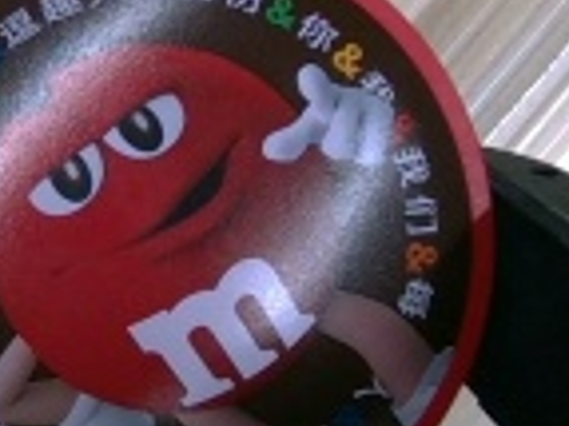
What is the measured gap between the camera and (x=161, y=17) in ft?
0.239

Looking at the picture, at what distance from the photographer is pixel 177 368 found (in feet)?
0.236

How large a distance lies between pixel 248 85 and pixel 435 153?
0.057ft

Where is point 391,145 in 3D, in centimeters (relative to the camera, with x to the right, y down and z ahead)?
(0.9, -0.6, 7.8)

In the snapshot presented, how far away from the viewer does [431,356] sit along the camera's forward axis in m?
0.078

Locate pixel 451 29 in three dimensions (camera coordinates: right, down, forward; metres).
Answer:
(0.031, -0.035, 0.175)

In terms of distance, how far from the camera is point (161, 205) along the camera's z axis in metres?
0.072

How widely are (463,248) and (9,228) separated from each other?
0.039 meters

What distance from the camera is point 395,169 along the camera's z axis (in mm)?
78

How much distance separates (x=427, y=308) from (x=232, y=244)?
0.70 inches

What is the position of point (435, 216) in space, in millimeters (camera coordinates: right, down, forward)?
(12, 0, 79)

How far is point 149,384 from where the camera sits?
0.071 m

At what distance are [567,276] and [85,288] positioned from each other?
42 mm

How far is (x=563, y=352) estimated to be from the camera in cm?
8.3

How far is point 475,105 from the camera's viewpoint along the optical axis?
0.176 m

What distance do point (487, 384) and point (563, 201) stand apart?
2.0 cm

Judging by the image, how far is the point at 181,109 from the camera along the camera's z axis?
7.3cm
